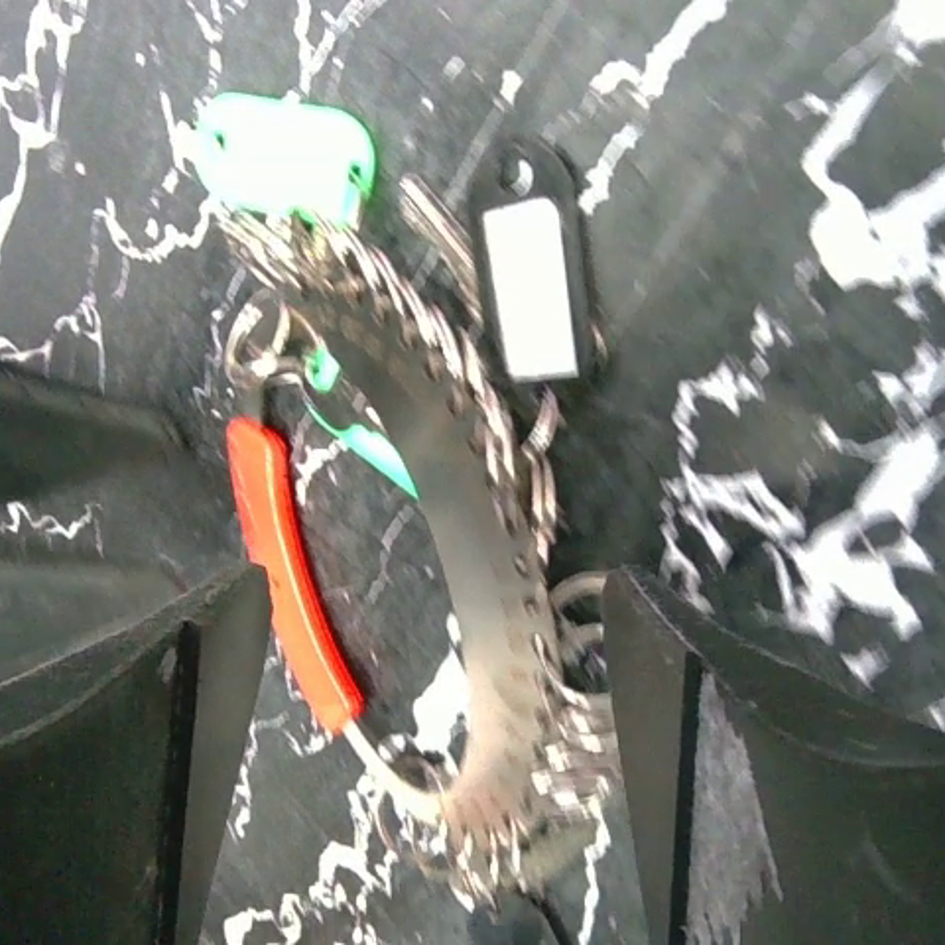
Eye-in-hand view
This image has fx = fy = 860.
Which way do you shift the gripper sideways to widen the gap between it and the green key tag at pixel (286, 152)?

right

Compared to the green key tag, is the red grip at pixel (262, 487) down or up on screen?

down

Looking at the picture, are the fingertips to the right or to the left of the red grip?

right

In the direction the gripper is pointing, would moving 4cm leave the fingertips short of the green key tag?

yes

